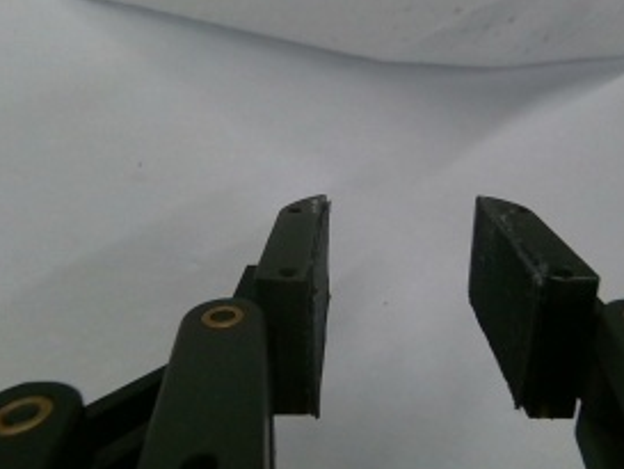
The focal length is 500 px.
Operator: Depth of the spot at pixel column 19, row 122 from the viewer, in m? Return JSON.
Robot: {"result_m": 0.153}
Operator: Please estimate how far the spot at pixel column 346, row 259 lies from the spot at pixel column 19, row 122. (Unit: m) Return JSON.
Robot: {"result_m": 0.105}
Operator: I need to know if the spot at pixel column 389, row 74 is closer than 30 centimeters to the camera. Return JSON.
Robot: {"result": true}
